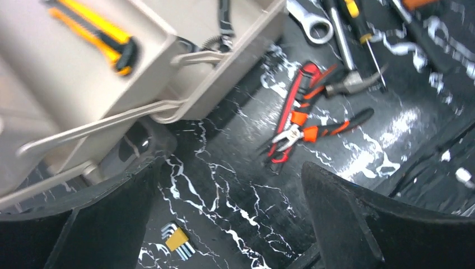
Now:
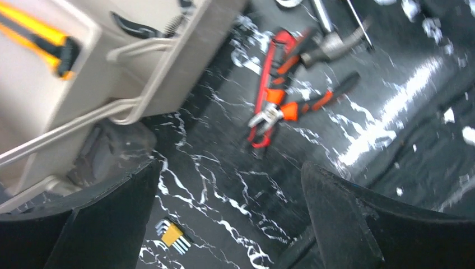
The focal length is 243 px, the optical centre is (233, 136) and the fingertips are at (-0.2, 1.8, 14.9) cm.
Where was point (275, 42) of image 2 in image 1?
[303, 72]
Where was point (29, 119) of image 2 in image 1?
[74, 106]
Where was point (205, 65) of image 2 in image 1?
[235, 83]
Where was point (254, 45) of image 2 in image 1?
[282, 71]
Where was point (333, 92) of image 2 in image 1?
[349, 121]
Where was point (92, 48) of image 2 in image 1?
[164, 50]
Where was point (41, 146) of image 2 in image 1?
[94, 131]
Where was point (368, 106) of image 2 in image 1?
[378, 138]
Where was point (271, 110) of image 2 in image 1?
[293, 131]
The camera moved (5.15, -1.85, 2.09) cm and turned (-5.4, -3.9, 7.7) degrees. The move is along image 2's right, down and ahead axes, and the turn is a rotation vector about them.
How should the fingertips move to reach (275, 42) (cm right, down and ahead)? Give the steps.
In image 1: (303, 72)
Lens distortion: small
Corrected for the turn = (303, 72) rotated by (5.4, 3.9, -7.7) degrees = (312, 35)
Parallax in x = 312 - 275 = 37 px
Pixels from centre = 312 - 233 = 79 px
Depth = (focal length * move right - pixels from centre * move ahead) / parallax = (243 * 5.15 - 79 * 2.09) / 37 = (1251.45 - 165.11) / 37 = 1086.34 / 37 = 29.4 cm
Right of the camera = (x - centre x) * depth / focal length = (275 - 233) * 29.4 / 243 = 5.1 cm
Down from the camera = (y - centre y) * depth / focal length = (42 - 136) * 29.4 / 243 = -11.4 cm
Offset = (right, down, depth) - fingertips = (5.1, -11.4, 29.4) - (-0.2, 1.8, 14.9) = (5.3, -13.2, 14.5) cm
Between the fingers? no
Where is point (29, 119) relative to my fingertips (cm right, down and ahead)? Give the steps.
In image 1: (74, 106)
Lens distortion: small
Corrected for the turn = (74, 106) rotated by (5.4, 3.9, -7.7) degrees = (91, 104)
Parallax in x = 91 - 29 = 62 px
Pixels from centre = 91 - 233 = -142 px
Depth = (focal length * move right - pixels from centre * move ahead) / parallax = (243 * 5.15 - (-142) * 2.09) / 62 = (1251.45 - (-296.78)) / 62 = 1548.23 / 62 = 25.0 cm
Right of the camera: about -21.3 cm
Down from the camera: about -1.9 cm
Offset = (right, down, depth) - fingertips = (-21.3, -1.9, 25.0) - (-0.2, 1.8, 14.9) = (-21.1, -3.7, 10.1) cm
Between the fingers? no
